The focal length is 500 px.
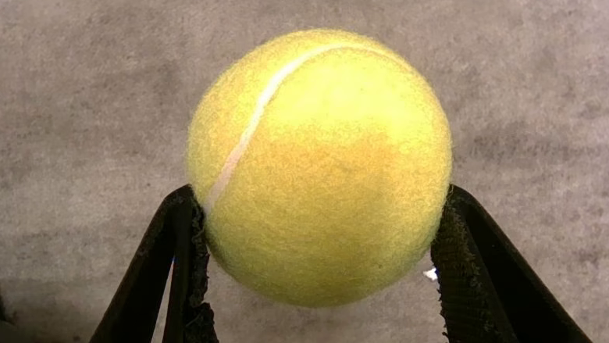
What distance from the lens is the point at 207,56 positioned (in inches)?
21.55

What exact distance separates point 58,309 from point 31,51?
278 millimetres

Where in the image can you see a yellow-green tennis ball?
[321, 166]

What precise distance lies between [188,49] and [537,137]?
38.5 cm

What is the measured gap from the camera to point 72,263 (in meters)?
0.53

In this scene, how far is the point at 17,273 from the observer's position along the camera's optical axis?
52.3cm

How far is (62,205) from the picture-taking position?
1.737ft

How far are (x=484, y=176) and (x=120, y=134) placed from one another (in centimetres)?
39.3

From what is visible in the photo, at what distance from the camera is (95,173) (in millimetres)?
534

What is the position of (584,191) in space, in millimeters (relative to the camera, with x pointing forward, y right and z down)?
(569, 301, 23)

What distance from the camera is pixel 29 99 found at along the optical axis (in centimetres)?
53.3

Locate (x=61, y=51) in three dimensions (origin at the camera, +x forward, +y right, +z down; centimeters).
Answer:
(53.8, -26.1, -12.8)

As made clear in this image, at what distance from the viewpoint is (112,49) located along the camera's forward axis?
0.54m

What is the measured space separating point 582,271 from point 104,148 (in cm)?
53.4

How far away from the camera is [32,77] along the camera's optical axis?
1.754ft
